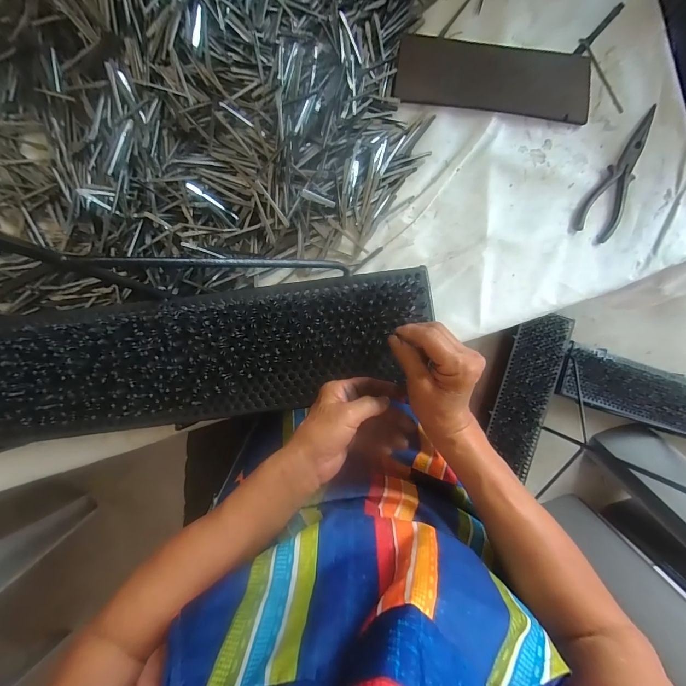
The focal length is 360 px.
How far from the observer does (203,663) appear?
0.703ft

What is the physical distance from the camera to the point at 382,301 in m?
0.402

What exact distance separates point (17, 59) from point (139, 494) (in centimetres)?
103.8

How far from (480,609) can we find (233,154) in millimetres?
513

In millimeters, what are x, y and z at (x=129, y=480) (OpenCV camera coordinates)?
(-626, 403, 1044)

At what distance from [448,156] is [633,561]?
3.304 feet

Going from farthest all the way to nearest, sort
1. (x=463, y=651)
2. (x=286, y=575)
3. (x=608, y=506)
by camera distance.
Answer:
(x=608, y=506)
(x=286, y=575)
(x=463, y=651)

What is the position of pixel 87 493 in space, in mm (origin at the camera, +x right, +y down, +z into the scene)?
(-729, 431, 1019)

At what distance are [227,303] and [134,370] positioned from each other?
0.401ft

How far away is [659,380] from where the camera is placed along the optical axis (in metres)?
0.973

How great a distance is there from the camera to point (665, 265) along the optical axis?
48.6 cm

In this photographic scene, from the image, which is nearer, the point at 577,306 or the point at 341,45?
the point at 341,45

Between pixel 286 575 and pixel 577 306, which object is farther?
pixel 577 306

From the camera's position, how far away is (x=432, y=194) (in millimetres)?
481

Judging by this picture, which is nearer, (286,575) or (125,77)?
(286,575)

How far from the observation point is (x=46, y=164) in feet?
1.543

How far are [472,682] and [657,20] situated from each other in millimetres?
755

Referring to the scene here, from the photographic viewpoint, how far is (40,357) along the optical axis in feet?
1.273

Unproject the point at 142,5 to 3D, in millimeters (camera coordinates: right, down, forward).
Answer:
(-234, -395, 417)

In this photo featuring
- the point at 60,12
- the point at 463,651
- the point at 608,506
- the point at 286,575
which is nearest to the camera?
the point at 463,651

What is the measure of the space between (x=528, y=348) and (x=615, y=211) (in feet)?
1.725

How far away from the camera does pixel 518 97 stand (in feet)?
1.544

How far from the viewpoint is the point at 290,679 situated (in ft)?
0.648
